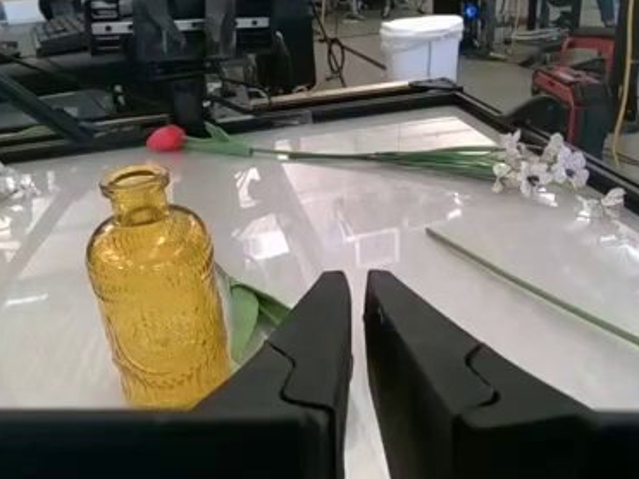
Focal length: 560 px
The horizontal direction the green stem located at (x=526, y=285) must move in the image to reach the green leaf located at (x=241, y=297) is left.
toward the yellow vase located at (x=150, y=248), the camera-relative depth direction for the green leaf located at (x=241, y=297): closer
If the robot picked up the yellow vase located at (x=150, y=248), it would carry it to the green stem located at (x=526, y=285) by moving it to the right in the frame.
